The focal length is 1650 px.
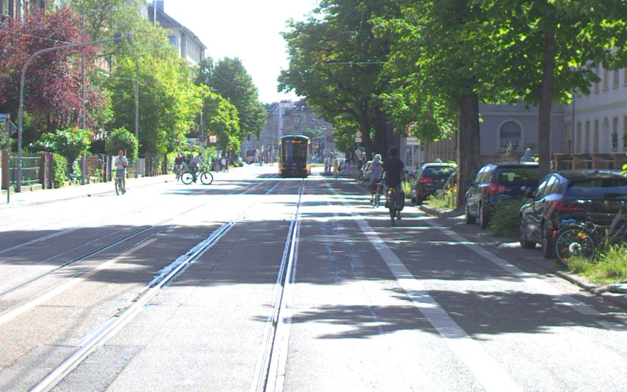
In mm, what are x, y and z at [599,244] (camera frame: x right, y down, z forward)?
(4227, 702, 24509)

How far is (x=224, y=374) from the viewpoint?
448 inches

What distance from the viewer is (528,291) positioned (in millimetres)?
20043

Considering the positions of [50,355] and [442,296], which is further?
[442,296]

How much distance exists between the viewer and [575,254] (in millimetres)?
24481

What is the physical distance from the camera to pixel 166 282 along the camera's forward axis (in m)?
19.8

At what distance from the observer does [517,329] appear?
1544 cm

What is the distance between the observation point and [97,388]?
10.8 m

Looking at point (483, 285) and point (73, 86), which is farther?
point (73, 86)

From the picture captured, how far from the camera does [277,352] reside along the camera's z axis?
12969 millimetres

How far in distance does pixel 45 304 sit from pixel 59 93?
2458 inches

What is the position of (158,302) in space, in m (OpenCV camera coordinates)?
(-1.60, 1.10, 17.07)

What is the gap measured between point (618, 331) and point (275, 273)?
20.2ft

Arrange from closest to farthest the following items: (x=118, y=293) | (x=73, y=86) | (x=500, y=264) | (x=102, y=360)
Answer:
(x=102, y=360), (x=118, y=293), (x=500, y=264), (x=73, y=86)

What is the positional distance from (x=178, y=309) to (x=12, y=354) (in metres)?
3.98

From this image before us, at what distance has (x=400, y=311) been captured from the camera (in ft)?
54.5

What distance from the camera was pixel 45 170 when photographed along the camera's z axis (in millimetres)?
67429

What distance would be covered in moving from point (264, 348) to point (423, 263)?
1155cm

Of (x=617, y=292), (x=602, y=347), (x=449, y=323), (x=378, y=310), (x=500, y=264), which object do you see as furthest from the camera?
(x=500, y=264)

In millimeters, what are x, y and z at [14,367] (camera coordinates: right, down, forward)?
(-2142, 1220, 11748)

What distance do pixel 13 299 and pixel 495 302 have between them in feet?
17.5

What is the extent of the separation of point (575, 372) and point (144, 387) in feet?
11.2

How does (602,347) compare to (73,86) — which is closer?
(602,347)
